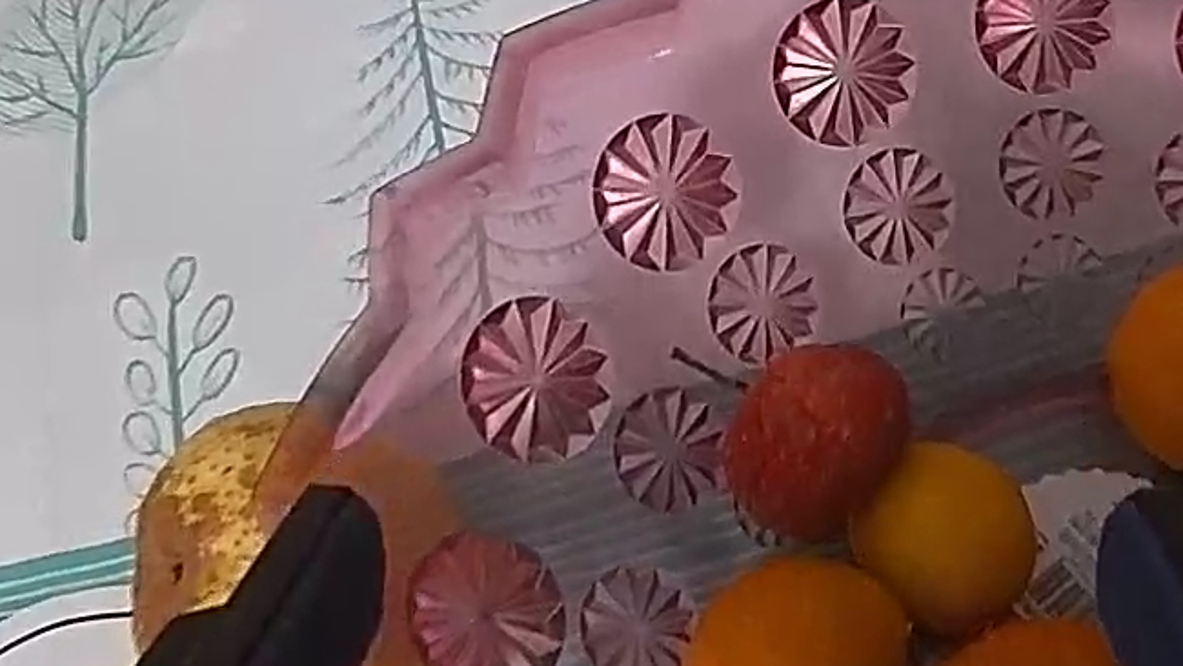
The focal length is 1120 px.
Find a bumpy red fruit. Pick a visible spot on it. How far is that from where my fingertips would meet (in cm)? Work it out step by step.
Where the fingertips would meet: pixel (724, 503), depth ≈ 13.1 cm
Bumpy red fruit: pixel (819, 428), depth ≈ 18.9 cm
Ahead = object depth − fingertip depth = 18.9 − 13.1 = 5.8 cm
Right of the fingertips ≈ 1.6 cm
Down from the fingertips ≈ 0.2 cm
Straight-line distance = √(ahead² + right² + down²) = √(5.8² + 1.6² + 0.2²) = 6.0 cm
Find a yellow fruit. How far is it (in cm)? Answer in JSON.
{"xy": [950, 535], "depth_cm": 18.3}
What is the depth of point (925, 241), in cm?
22.7
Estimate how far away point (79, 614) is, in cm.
22.3
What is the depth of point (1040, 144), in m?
0.225
